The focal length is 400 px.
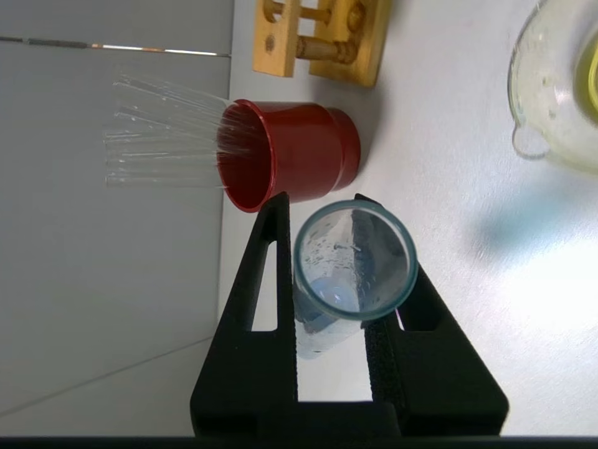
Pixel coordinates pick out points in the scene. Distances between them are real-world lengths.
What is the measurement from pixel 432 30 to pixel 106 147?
1.072ft

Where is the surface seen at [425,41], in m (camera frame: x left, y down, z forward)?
(-0.082, -0.119, 0.261)

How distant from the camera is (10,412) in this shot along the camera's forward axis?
0.467 metres

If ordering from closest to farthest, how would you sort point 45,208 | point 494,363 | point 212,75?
point 494,363 → point 45,208 → point 212,75

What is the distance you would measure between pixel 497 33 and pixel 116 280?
45.6 cm

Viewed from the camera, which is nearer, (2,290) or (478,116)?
(478,116)

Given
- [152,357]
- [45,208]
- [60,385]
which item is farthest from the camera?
[152,357]

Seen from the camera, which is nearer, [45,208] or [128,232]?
[45,208]

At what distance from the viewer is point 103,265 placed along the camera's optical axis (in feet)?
1.520

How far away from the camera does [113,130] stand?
40.6 centimetres

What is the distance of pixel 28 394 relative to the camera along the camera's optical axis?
18.57 inches

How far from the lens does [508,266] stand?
0.805 feet

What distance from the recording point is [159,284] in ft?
1.715

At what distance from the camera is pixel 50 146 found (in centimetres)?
37.7

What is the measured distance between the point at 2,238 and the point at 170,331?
0.839 ft

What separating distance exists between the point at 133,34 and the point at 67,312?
318 mm

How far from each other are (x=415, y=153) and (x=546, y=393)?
16.9 cm

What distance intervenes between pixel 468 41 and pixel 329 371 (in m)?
0.315

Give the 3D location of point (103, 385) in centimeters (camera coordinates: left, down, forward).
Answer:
(26.6, 21.9, 53.7)

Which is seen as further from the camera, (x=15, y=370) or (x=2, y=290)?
(x=15, y=370)

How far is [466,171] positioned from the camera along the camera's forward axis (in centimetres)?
25.5

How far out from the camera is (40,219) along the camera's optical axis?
1.312ft

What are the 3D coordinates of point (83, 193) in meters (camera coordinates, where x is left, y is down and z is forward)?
(0.227, -0.033, 0.415)
